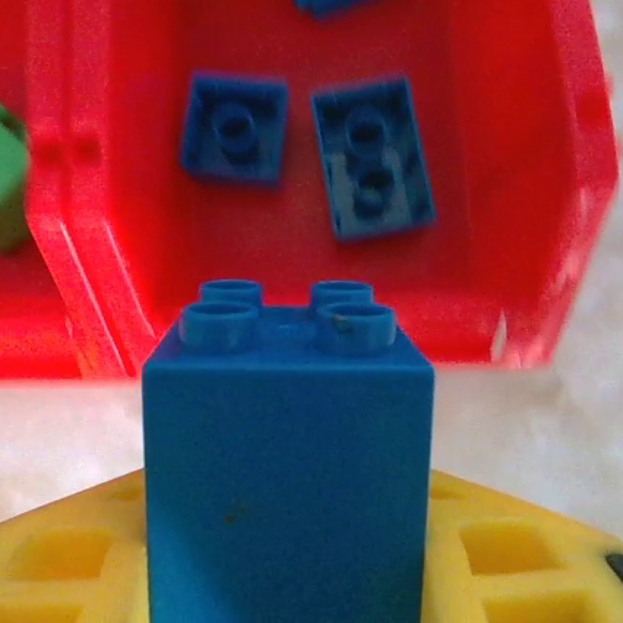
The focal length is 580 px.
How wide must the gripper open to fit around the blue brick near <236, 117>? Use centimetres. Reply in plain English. roughly 3.3 centimeters
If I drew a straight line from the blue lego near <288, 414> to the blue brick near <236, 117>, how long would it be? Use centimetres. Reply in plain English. About 14.4 centimeters apart.
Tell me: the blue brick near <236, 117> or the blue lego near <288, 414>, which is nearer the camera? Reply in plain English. Pretty sure it's the blue lego.
